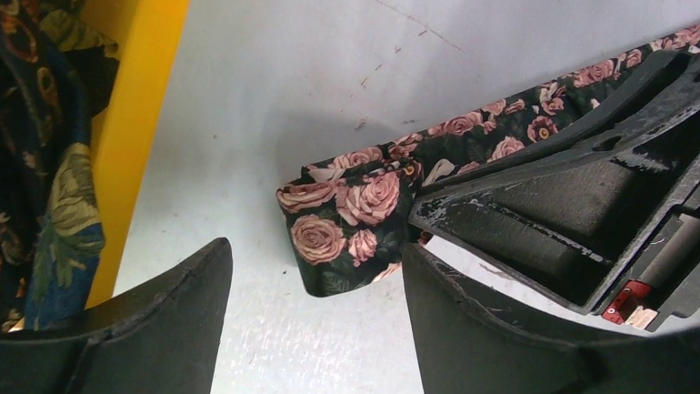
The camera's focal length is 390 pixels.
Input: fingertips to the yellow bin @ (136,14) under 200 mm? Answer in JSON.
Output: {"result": true}
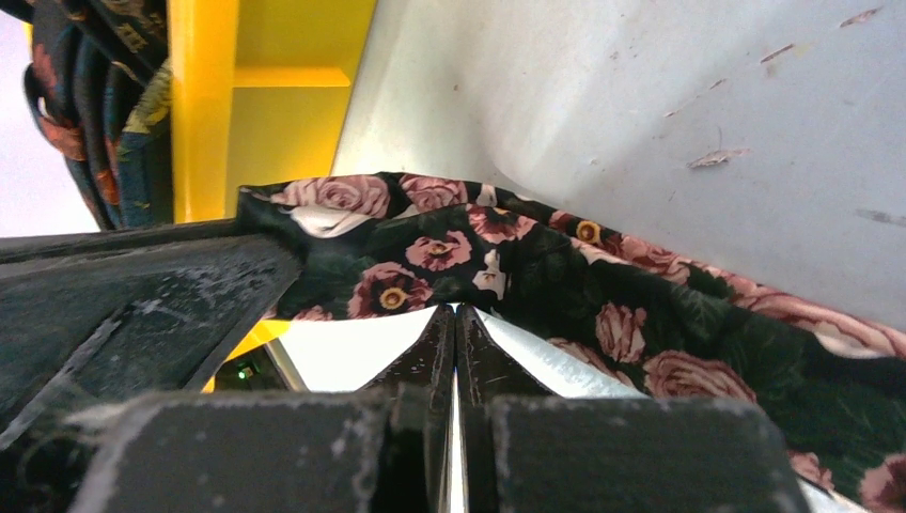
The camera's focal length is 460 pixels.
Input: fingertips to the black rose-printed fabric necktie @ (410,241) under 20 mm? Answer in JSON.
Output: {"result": false}
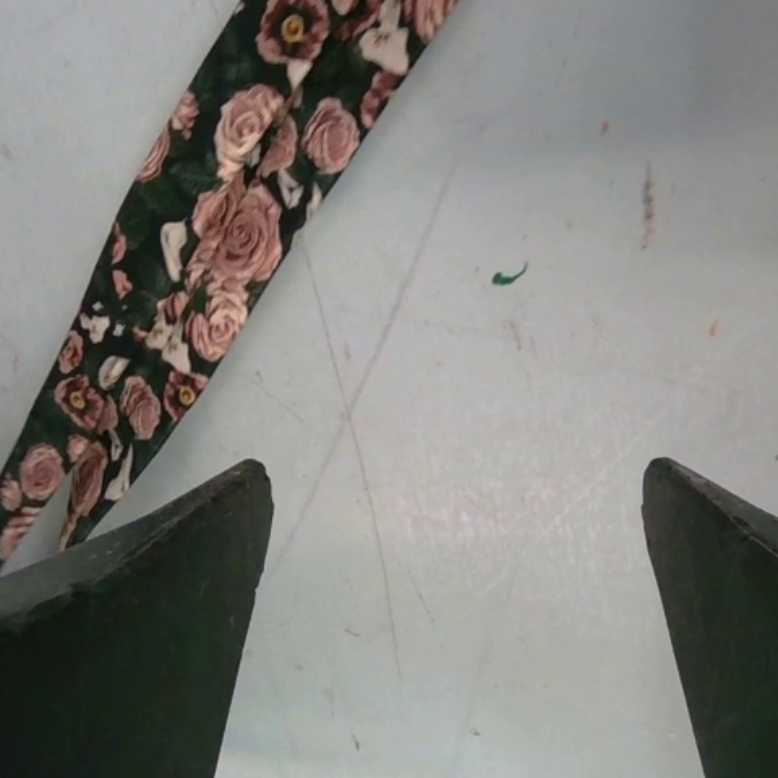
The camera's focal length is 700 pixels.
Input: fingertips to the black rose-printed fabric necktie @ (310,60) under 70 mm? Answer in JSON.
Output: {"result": false}
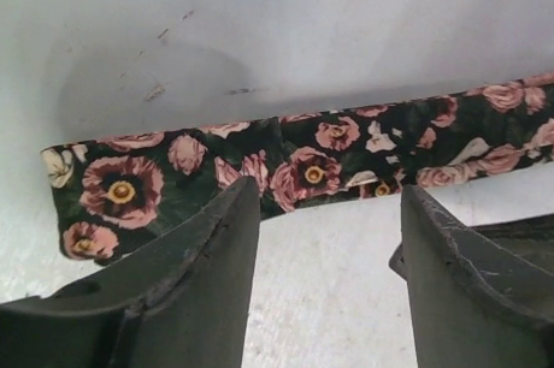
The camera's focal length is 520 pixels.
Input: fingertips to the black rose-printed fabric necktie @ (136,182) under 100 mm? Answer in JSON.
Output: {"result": true}
